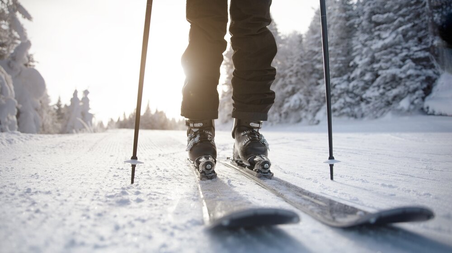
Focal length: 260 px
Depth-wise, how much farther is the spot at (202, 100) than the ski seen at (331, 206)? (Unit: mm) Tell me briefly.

by 239 mm

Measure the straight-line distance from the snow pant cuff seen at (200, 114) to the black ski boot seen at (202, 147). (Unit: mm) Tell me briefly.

Looks like 130 mm.

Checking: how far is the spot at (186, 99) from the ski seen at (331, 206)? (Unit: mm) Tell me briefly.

That's roughly 636 mm.

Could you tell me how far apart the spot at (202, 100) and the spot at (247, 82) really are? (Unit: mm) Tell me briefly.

197 mm

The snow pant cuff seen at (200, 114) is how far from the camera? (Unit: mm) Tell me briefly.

That's 1036 mm.

